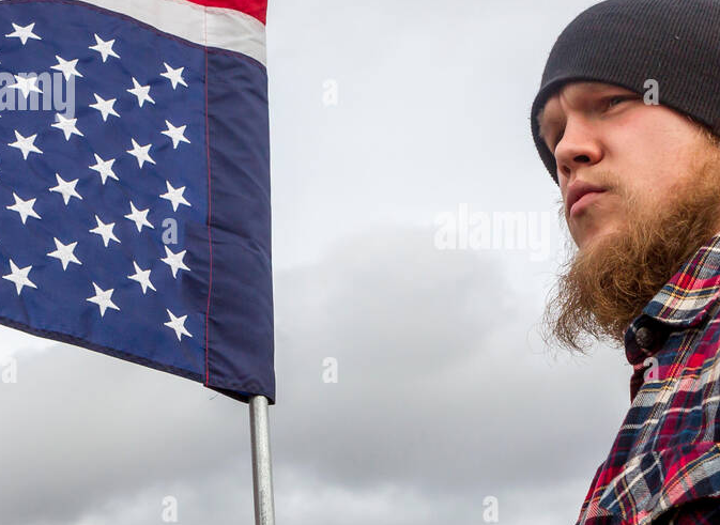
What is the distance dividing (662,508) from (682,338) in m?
0.50

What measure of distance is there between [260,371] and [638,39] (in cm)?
220

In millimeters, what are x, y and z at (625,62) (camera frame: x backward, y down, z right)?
(-3494, -570, 753)

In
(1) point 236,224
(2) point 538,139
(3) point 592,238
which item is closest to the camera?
(3) point 592,238

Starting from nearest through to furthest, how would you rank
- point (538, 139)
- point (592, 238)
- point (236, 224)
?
point (592, 238) → point (538, 139) → point (236, 224)

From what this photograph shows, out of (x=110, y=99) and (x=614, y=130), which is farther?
(x=110, y=99)

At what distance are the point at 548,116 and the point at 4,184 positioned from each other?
2630mm

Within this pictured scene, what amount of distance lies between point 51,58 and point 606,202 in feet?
11.2

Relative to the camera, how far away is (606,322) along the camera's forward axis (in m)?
3.20

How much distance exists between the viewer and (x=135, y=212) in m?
5.35

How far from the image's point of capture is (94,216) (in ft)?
17.3

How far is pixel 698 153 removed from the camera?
322 cm

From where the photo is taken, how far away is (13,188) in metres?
5.29

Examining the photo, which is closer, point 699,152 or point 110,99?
point 699,152

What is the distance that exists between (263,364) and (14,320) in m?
0.96

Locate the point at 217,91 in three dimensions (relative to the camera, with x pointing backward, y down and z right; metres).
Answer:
(-5.83, -0.78, -0.65)

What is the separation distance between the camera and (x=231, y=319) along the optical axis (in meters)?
5.14

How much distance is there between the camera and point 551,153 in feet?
13.6

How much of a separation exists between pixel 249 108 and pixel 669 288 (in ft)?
11.3

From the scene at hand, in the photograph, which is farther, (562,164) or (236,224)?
(236,224)

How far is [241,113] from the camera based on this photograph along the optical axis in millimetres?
5792

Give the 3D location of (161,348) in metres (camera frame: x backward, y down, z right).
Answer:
(-4.99, 0.34, -0.77)

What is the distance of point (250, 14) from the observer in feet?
19.8
